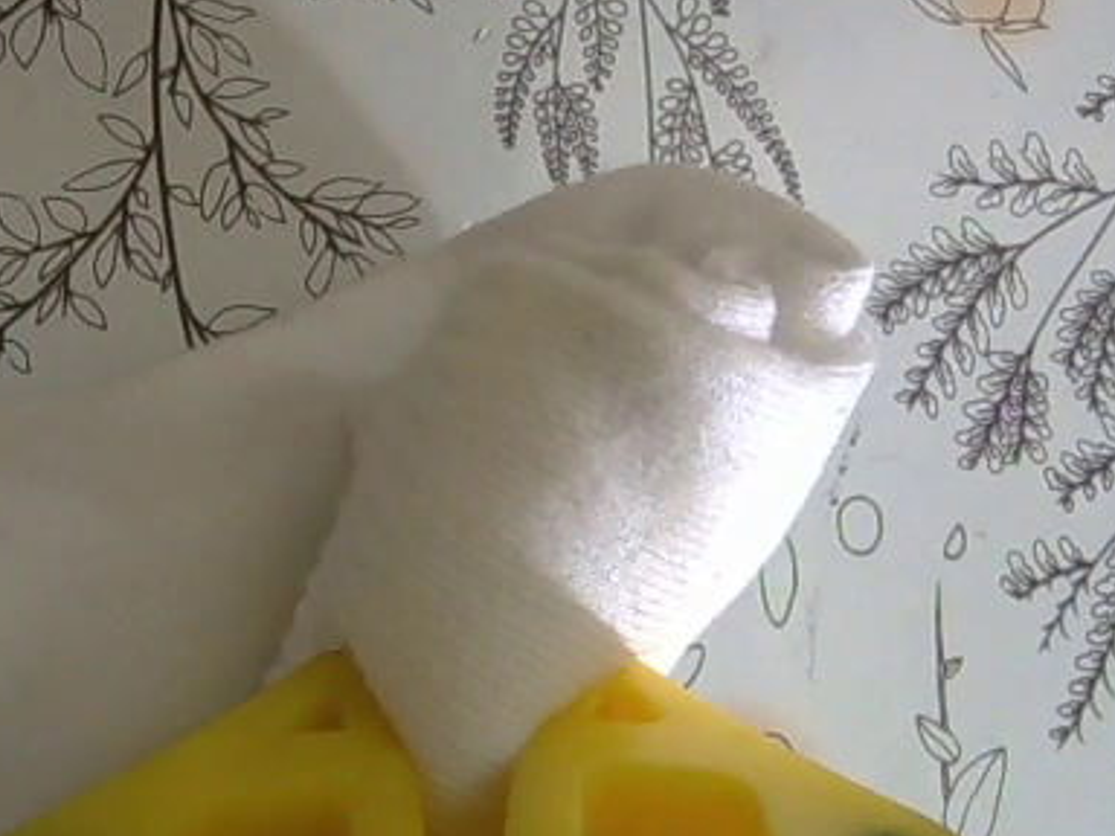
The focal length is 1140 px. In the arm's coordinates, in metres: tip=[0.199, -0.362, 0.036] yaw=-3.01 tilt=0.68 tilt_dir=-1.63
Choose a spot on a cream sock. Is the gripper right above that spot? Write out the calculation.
Cream sock: pixel (608, 393)
Where the gripper would land: (430, 692)
Gap right in the picture ≈ 0.007 m
Gap up in the picture ≈ 0.024 m
Picture right, in the arm's axes = (cos(yaw), sin(yaw)) = (cos(-3.01), sin(-3.01)) = (-0.991, -0.131)
Picture up, in the arm's axes = (-sin(yaw), cos(yaw)) = (0.131, -0.991)
Move = gap right × picture right + gap up × picture up = 0.007 × (-0.991, -0.131) + 0.024 × (0.131, -0.991) = (-0.004, -0.025) m
Goal = tip + move = (0.199, -0.362) + (-0.004, -0.025) = (0.195, -0.387) m
Distance to move = √((-0.004)² + (-0.025)²) = 0.025 m
Lined up (within 0.02 m)? 0.025 ≥ 0.02, so no
